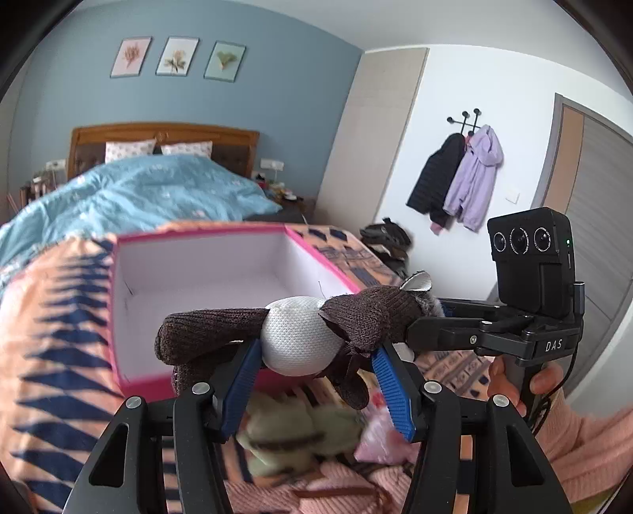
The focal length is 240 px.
Is the surface at (130, 387) in front of the surface at (348, 176), as seen from the camera? Write 1 for yes and 0 for no.
1
What's the z-distance of the surface at (268, 206) from the camera? (in meters)
1.22 meters
Distance between the surface at (348, 176) and the surface at (500, 147) please
(in meters)
1.47 meters
How far away does the surface at (245, 78) sit from the point where this was shot? (in meters)
1.53 meters
